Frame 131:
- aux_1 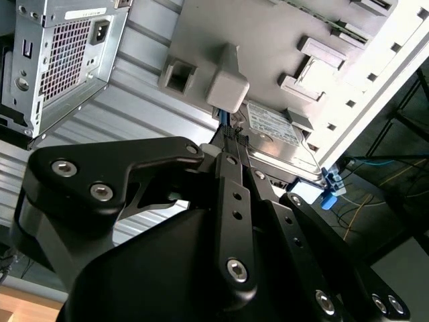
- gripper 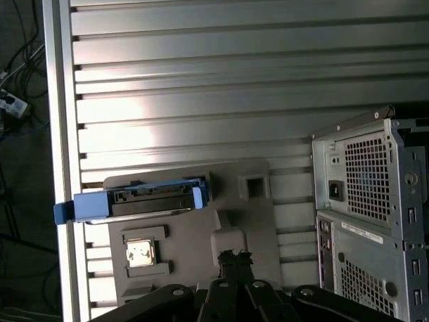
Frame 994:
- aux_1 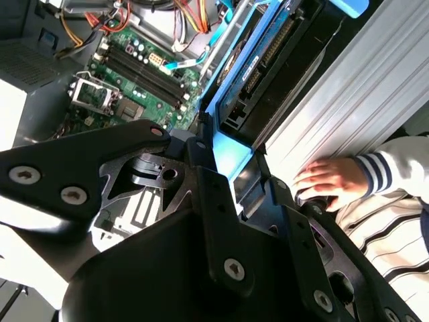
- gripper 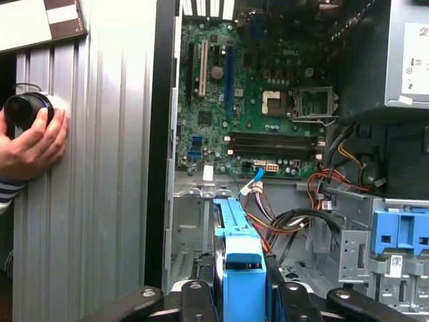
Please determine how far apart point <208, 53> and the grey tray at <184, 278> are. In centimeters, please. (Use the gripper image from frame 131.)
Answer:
30
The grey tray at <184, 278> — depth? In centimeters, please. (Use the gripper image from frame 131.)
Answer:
36
